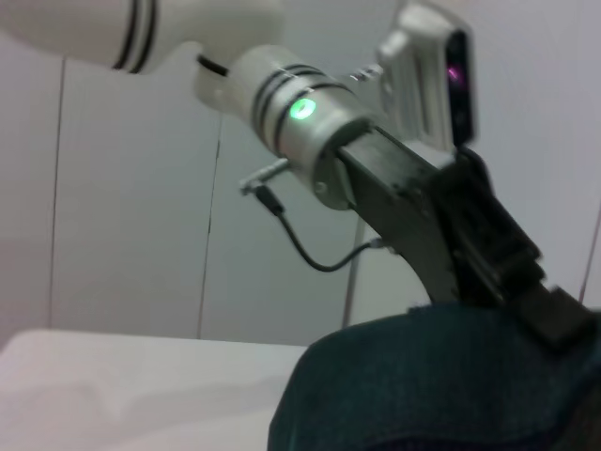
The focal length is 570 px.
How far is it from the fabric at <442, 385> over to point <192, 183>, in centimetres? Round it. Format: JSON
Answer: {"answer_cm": 103}
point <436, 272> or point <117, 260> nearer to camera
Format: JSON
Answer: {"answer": "point <436, 272>"}
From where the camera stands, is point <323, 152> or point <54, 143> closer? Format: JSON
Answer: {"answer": "point <323, 152>"}
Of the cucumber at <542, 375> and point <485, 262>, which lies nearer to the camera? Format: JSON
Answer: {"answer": null}
